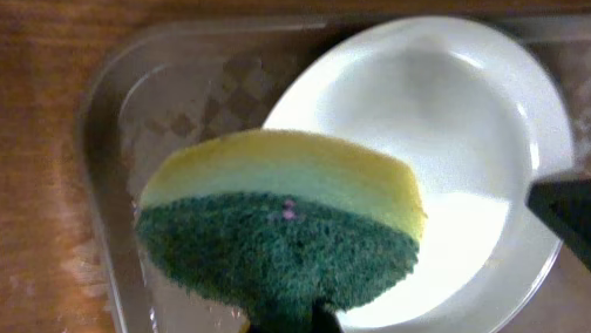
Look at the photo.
The depth of the surface at column 514, row 331 minus the depth of the surface at column 357, row 209 comes out to 188 mm.
The surface at column 221, row 106 has a depth from the camera of 182 mm.
Comparing the surface at column 420, row 106 with the surface at column 53, row 174, the nearer to the camera is the surface at column 53, row 174.
